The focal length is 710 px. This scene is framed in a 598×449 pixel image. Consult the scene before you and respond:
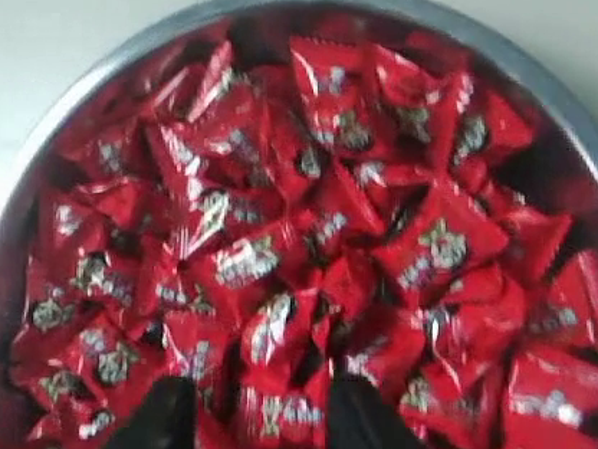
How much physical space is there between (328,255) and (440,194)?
0.043m

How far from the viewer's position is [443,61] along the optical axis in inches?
9.10

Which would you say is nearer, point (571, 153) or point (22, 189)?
point (571, 153)

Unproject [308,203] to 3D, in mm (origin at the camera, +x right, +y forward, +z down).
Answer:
(3, 243, -7)

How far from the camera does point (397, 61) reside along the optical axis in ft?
0.786

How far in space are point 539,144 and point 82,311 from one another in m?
0.170

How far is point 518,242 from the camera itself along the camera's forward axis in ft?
0.738

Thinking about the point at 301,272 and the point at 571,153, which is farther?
the point at 301,272

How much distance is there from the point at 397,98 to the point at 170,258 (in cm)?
9.7

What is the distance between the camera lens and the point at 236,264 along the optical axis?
0.238 metres

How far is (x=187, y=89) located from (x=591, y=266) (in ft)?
0.487

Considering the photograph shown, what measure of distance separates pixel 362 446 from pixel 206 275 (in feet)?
0.529

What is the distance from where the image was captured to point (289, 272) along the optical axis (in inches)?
9.45

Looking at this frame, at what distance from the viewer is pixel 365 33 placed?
0.243 m

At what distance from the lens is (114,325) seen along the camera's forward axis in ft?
0.853

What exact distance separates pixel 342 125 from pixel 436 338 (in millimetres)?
74

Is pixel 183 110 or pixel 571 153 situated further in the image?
pixel 183 110

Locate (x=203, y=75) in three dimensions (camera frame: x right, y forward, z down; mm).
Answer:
(-35, 257, -54)

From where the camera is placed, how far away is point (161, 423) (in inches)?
3.74

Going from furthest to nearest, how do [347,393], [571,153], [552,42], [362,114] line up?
[552,42], [362,114], [571,153], [347,393]

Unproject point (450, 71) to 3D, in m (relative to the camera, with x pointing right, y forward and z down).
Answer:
(0.048, 0.231, -0.049)

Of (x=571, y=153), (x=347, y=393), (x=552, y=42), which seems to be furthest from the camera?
(x=552, y=42)

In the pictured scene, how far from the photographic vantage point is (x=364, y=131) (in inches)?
9.02
